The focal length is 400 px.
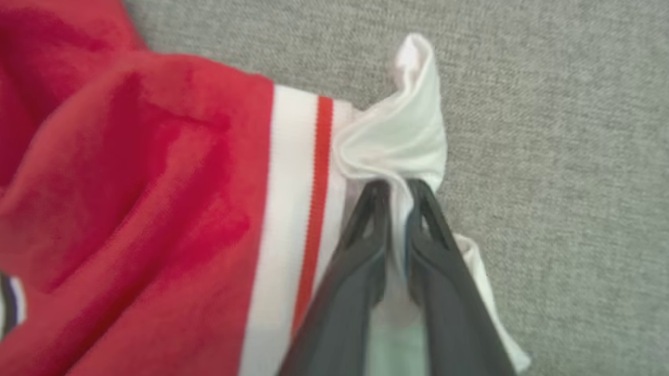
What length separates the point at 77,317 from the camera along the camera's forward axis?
0.09 meters

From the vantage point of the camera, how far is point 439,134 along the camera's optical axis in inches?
3.64

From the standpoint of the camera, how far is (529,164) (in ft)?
0.31

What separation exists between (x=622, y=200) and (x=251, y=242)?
0.09m

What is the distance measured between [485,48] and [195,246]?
8.7cm

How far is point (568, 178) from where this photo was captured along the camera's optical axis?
9.3 centimetres

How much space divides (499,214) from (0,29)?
13.2 centimetres

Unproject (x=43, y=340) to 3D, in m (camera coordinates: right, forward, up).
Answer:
(-0.060, 0.090, -0.032)

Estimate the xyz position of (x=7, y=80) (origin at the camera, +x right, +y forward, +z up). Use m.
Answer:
(-0.078, 0.099, 0.026)

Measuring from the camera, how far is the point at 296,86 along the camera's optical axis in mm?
103

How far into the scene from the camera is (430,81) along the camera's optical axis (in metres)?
0.09

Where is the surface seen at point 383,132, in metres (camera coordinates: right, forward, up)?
(0.011, 0.089, 0.013)

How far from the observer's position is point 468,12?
10.0 centimetres

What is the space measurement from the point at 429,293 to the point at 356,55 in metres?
0.06

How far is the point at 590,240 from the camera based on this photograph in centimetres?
9.1

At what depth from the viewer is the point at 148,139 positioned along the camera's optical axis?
0.323ft

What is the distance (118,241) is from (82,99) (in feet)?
0.10
